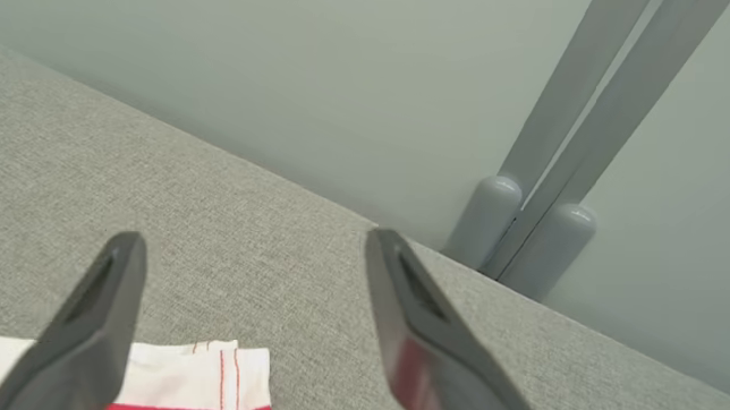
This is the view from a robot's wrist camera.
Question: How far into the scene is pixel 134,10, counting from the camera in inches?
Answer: Roughly 22.4 in.

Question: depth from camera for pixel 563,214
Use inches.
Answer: Roughly 21.5 in.

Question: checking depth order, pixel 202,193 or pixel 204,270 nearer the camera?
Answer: Pixel 204,270.

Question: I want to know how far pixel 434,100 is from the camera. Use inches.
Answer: Roughly 20.5 in.

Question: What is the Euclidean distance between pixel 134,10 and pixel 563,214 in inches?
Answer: Roughly 18.7 in.

